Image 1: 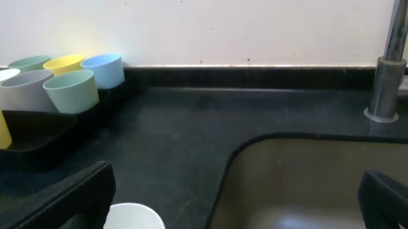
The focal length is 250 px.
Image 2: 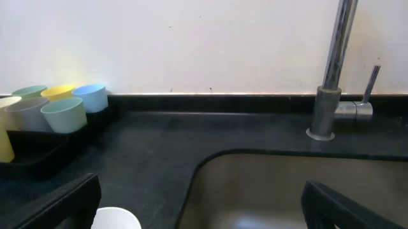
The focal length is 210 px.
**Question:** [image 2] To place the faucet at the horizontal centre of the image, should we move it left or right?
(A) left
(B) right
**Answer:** (A) left

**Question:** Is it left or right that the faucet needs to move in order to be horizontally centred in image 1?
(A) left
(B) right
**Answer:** (A) left

